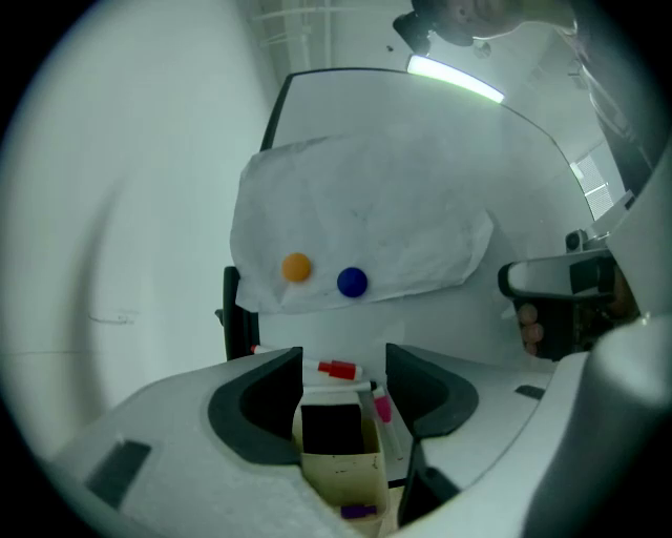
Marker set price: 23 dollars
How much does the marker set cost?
The marker set costs 23 dollars.
how far away is the red-capped marker at (337, 368) from the orange magnet at (296, 267)
Answer in cm. Number only.
10.6
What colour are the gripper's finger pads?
The gripper's finger pads are black.
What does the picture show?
A gripper's view of a whiteboard with a crumpled sheet, two round coloured objects on it, and markers in a holder nearby.
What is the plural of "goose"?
Geese
How far do you reckon the surface at (377, 414) is from the blue magnet at (352, 281)? Answer in cm. Number only.
14.2
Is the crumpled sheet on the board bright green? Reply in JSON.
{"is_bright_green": false, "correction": "The crumpled sheet is white."}
Okay, the red-capped marker at (337, 368) versus the surface at (321, 250): which one's closer to the camera?
red-capped marker at (337, 368)
